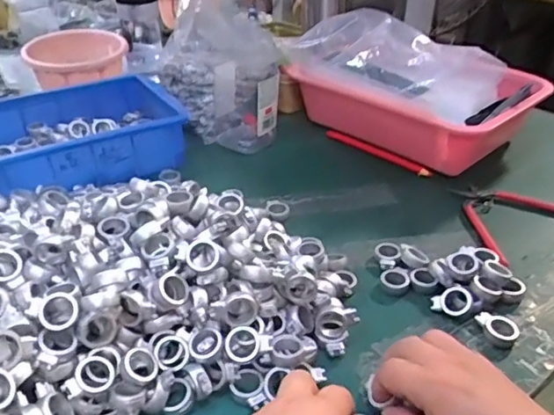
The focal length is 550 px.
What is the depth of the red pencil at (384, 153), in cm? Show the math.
Edge pixels: (327, 131), (432, 175)
Actual size across the line of sight ≈ 14.5 cm
Size in the image = √((432 − 327)² + (175 − 131)²) = 114 px
Distance = focal length × actual size / size in the image = 550 × 14.5 / 114 = 70.0 cm
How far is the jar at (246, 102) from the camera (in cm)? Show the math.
Edge pixels: (240, 66), (240, 153)
Actual size across the line of sight ≈ 11.5 cm
Size in the image = 153 − 66 = 87 px
Distance = focal length × actual size / size in the image = 550 × 11.5 / 87 = 72.7 cm
